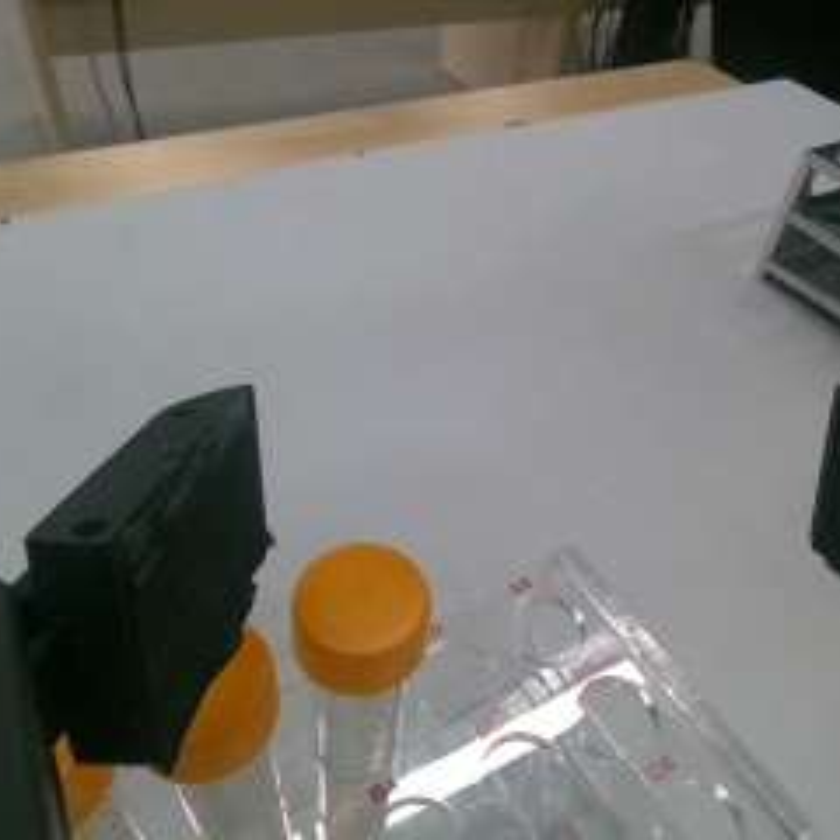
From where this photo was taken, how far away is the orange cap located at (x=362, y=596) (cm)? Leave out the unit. 11
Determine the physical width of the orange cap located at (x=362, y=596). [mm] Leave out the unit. 19
